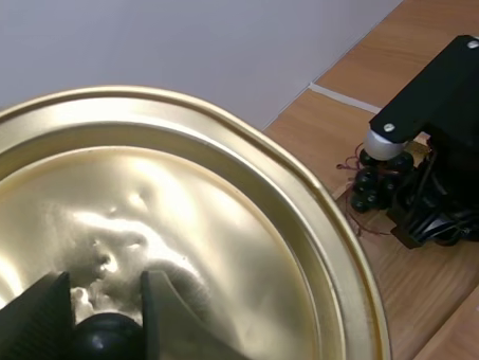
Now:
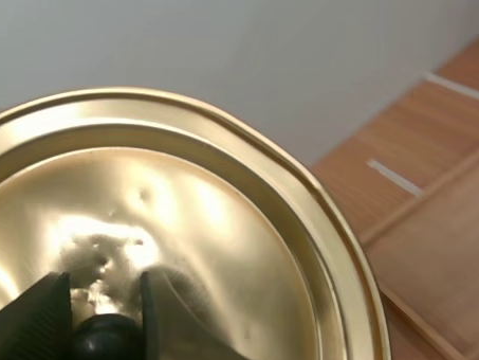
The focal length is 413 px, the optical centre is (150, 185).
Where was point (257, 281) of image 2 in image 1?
moved
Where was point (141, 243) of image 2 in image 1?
moved
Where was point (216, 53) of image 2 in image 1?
out of view
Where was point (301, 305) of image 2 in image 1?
moved
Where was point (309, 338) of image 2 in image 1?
moved
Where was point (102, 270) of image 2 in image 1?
moved
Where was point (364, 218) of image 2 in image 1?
hidden
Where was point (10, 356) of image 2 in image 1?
on the gripper
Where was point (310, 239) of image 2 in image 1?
moved
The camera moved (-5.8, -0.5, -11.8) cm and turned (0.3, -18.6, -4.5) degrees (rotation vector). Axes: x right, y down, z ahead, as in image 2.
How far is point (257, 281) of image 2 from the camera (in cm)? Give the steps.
Match in image 1: it moved, so can't triangulate
Estimated depth ≈ 14.3 cm
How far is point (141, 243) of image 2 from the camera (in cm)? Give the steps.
Match in image 1: it moved, so can't triangulate
Estimated depth ≈ 14.5 cm
